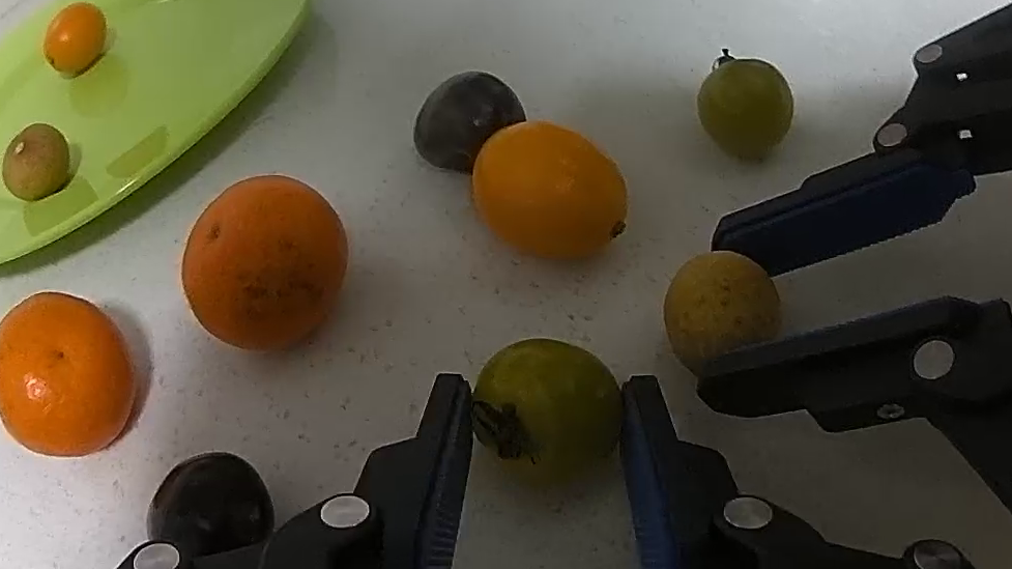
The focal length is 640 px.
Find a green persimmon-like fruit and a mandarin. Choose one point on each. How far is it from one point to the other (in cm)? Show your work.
Green persimmon-like fruit: pixel (548, 410), depth ≈ 10.5 cm
Mandarin: pixel (61, 374), depth ≈ 10.7 cm
Offset across the image ≈ 10.6 cm
Depth offset = 10.7 − 10.5 = 0.2 cm
Total distance = √(offset across the image² + depth offset²) = √(10.6² + 0.2²) = 10.6 cm
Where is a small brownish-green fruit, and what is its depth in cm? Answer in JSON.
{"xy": [35, 162], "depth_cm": 16.2}
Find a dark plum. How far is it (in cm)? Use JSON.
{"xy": [211, 501], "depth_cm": 10.0}
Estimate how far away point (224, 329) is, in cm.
12.3
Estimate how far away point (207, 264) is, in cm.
12.2
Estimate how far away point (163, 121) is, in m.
0.19
